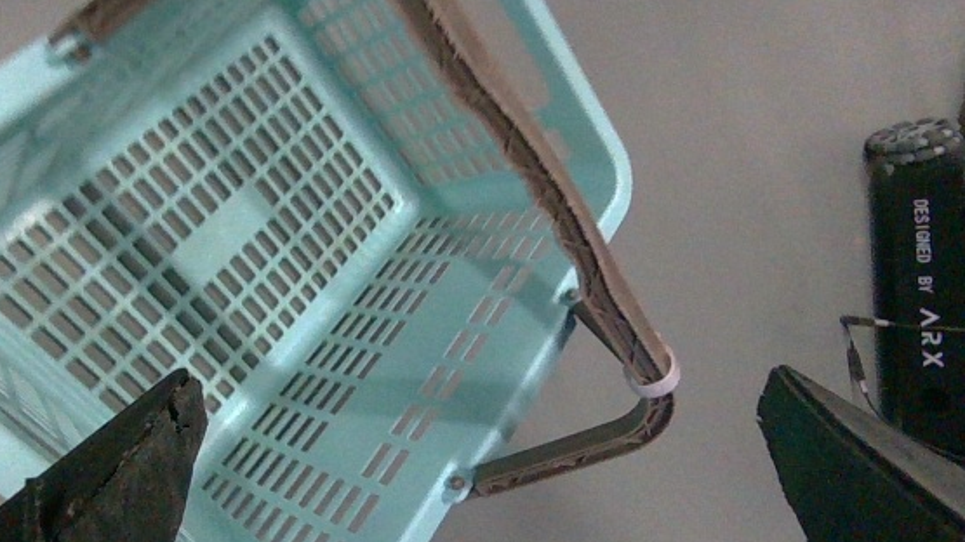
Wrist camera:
> Lateral shift needed to align the end effector with the basket at (588,162)? Use inches.
right 4.6 inches
> What's the camera's distance to the basket at (588,162)? Use inches.
~19.2 inches
